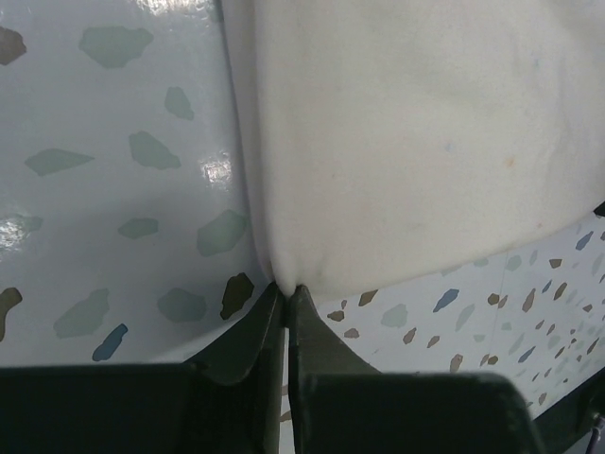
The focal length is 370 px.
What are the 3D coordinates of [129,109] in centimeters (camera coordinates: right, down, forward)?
(-5.0, -3.4, 10.2)

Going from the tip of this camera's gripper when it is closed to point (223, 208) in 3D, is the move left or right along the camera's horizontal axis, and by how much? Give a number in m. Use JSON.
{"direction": "left", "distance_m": 0.021}

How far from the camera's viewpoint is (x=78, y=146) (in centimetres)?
10.0

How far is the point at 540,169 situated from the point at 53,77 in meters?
0.214

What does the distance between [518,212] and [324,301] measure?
0.395 feet

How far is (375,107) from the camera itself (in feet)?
0.448

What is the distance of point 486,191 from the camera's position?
0.182m

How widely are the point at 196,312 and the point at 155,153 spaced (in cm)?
6.1

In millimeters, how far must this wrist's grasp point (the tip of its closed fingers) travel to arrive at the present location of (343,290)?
29

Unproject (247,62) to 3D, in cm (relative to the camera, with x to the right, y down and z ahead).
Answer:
(-1.8, -5.0, 11.0)

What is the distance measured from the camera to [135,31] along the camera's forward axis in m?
0.095

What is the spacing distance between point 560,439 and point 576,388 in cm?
7.9

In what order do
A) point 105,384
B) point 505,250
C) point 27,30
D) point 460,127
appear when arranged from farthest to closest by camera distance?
point 505,250 > point 460,127 > point 27,30 > point 105,384

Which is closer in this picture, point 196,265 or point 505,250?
point 196,265

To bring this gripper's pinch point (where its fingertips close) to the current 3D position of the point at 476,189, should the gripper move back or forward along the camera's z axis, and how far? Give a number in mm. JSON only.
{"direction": "forward", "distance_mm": 30}

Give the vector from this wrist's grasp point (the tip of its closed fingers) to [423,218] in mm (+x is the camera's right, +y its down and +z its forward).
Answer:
(61, -30, 21)

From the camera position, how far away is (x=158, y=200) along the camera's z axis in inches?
4.53

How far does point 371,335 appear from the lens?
7.62 inches

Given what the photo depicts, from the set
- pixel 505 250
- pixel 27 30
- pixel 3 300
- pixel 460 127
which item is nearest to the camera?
pixel 27 30

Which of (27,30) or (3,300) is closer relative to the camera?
(27,30)

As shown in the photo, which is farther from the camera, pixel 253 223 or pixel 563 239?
pixel 563 239

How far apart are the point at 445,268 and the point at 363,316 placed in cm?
5.1

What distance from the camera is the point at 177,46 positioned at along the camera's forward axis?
101mm

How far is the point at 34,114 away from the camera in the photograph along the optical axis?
3.64 inches

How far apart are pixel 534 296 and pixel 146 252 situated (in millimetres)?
263

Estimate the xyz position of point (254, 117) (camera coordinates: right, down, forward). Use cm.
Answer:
(-1.7, -3.6, 11.8)

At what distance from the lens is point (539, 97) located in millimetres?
175
